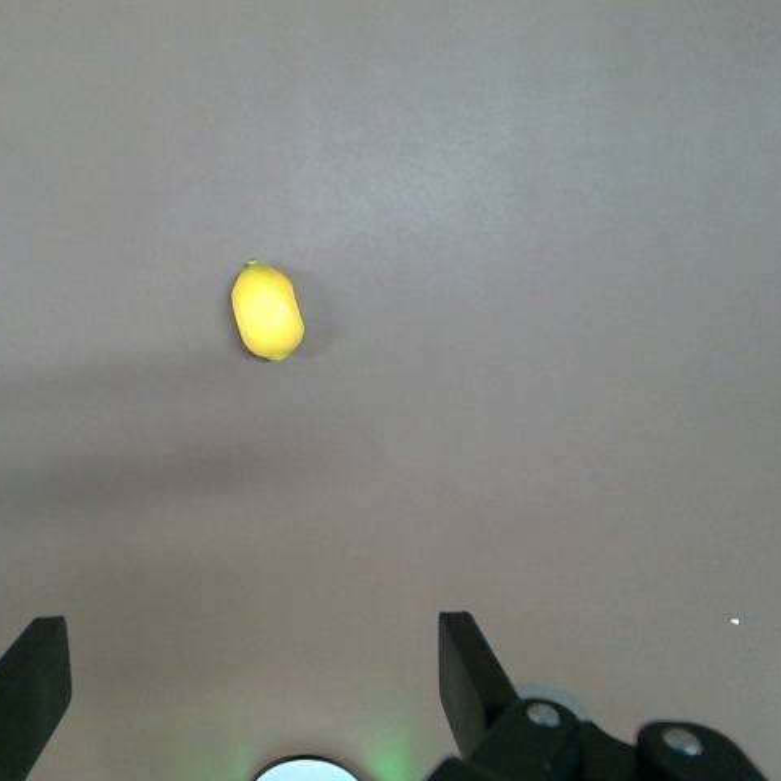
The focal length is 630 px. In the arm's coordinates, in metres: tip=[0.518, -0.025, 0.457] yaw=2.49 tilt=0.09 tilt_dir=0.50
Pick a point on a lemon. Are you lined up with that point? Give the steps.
Lemon: pixel (269, 321)
Spot straight below the gripper: (297, 362)
Error right in the picture ≈ -0.023 m
Error up in the picture ≈ 0.044 m
Picture right, in the arm's axes = (cos(yaw), sin(yaw)) = (cos(2.49), sin(2.49)) = (-0.795, 0.606)
Picture up, in the arm's axes = (-sin(yaw), cos(yaw)) = (-0.606, -0.795)
Move = error right × picture right + error up × picture up = -0.023 × (-0.795, 0.606) + 0.044 × (-0.606, -0.795) = (-0.008, -0.049) m
Goal = tip + move = (0.518, -0.025) + (-0.008, -0.049) = (0.510, -0.074) m
Distance to move = √((-0.008)² + (-0.049)²) = 0.050 m
Lined up (within 0.02 m)? 0.050 ≥ 0.02, so no
